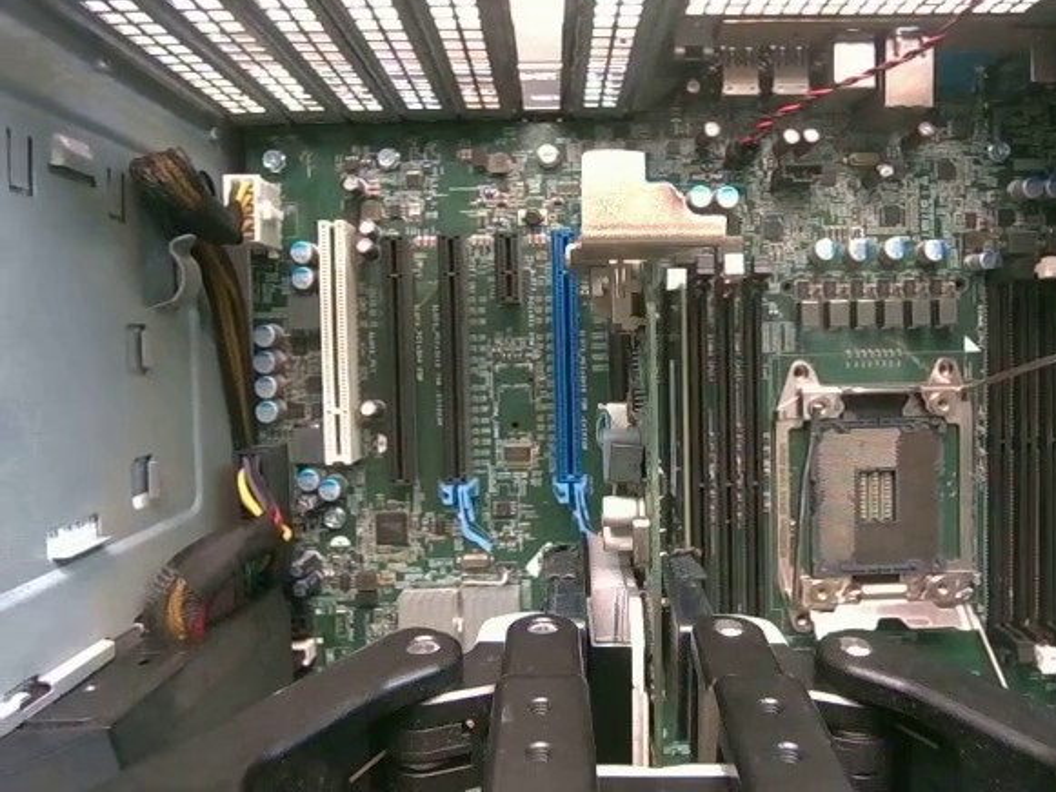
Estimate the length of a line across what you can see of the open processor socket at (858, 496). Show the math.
True span ≈ 7.6 cm
Opposite edges: (777, 498), (972, 494)
Span in the image = √((972 − 777)² + (498 − 494)²) = 195 px
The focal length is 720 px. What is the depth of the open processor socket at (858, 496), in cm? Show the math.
Distance from the camera = focal length × true span ÷ span in the image = 720 × 7.6 ÷ 195 = 28.1 cm
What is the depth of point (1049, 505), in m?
0.268
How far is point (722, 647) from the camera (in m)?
0.105
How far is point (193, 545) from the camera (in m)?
0.202
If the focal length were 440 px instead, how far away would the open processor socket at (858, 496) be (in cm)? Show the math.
Distance from the camera = focal length × true span ÷ span in the image = 440 × 7.6 ÷ 195 = 17.1 cm
